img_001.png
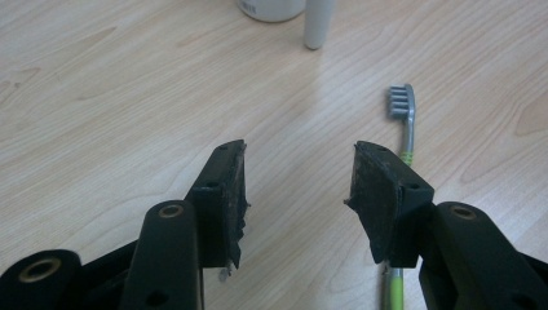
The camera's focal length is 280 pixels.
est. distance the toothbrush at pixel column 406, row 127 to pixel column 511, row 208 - 8.5 cm
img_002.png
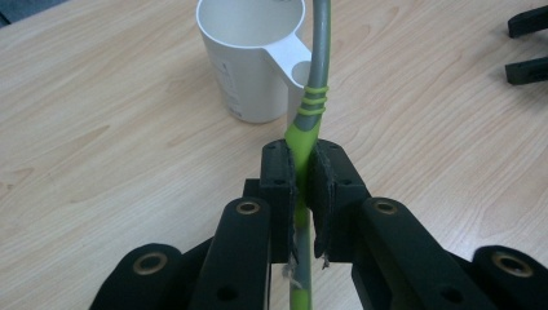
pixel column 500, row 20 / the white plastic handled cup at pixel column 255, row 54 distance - 32.7 cm
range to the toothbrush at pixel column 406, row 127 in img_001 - 19.9 cm
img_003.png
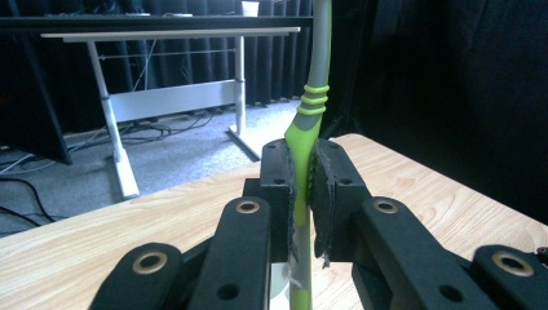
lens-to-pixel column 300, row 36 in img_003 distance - 245.0 cm
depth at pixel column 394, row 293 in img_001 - 16.3 cm
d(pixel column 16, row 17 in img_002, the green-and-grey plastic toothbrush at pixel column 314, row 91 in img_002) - 167.9 cm
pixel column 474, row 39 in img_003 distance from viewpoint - 106.0 cm
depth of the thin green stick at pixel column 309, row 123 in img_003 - 9.8 cm
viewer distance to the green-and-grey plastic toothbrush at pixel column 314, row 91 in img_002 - 9.2 cm
